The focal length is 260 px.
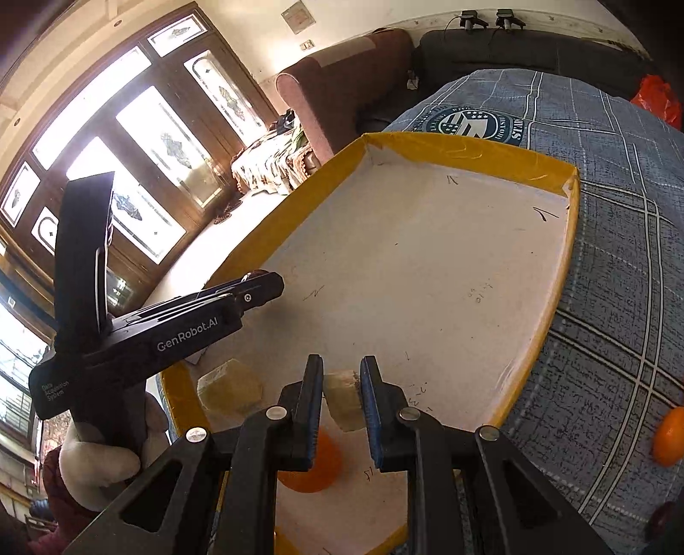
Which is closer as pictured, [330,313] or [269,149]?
[330,313]

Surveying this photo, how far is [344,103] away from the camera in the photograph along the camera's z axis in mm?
1042

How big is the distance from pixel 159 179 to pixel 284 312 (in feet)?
9.324

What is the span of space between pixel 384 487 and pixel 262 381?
11.2 cm

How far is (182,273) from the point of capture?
2246 mm

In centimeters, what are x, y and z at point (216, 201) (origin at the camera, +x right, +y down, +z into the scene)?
(-137.5, -106.0, 260.4)

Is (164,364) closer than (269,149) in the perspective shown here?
Yes

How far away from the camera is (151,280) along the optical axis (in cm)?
244.3

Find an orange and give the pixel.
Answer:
[669,435]

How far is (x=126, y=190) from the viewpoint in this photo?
1.838 m

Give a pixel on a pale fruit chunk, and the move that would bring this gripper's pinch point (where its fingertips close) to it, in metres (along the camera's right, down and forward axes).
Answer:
(342, 404), offset (0.001, 0.012, -0.019)

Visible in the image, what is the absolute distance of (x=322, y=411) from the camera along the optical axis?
14.8 centimetres

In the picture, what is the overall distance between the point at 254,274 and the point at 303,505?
0.522 ft

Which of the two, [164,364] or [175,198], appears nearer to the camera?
[164,364]

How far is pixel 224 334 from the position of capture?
0.109 metres

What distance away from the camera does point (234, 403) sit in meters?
0.152

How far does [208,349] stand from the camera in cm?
22.4

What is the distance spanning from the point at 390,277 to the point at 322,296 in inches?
2.12

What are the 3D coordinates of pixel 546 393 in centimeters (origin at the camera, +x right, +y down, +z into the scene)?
(11.2, 5.3, 10.0)
